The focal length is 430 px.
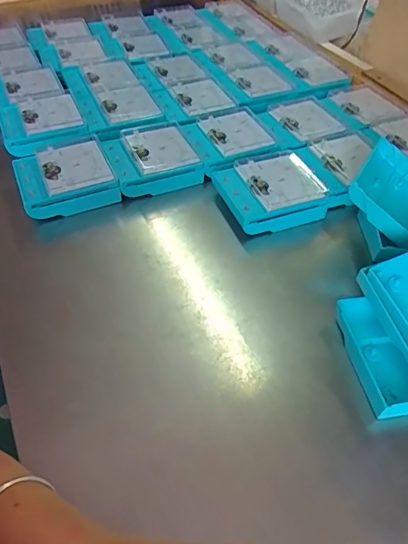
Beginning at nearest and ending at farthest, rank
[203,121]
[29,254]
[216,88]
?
[29,254] < [203,121] < [216,88]

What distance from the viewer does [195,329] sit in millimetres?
423

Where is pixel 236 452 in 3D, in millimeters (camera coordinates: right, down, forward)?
(27, 153, 360)

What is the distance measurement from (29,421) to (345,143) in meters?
0.52

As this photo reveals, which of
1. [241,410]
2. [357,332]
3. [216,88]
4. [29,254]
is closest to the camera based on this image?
[241,410]

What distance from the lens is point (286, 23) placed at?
845mm

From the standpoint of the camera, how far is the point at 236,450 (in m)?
0.36

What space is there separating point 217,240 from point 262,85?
33.7cm

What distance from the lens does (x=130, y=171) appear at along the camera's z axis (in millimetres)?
542

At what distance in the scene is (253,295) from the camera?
448mm

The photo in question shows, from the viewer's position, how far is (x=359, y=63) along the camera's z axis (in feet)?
2.48

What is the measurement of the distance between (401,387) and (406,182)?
0.25 m

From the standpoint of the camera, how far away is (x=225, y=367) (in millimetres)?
399

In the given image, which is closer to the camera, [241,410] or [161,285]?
[241,410]

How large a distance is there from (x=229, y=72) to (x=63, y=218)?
0.41 m

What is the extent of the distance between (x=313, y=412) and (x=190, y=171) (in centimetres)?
33.1

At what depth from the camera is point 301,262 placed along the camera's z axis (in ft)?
1.58

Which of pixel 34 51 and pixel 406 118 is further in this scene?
pixel 34 51

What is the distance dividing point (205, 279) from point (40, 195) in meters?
0.22

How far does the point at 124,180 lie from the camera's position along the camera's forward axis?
0.53 meters

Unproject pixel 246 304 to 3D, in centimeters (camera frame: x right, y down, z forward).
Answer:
(4.4, 3.3, 44.2)

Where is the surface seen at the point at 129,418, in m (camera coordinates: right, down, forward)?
(-0.065, 0.128, 0.373)

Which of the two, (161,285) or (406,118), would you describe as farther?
(406,118)
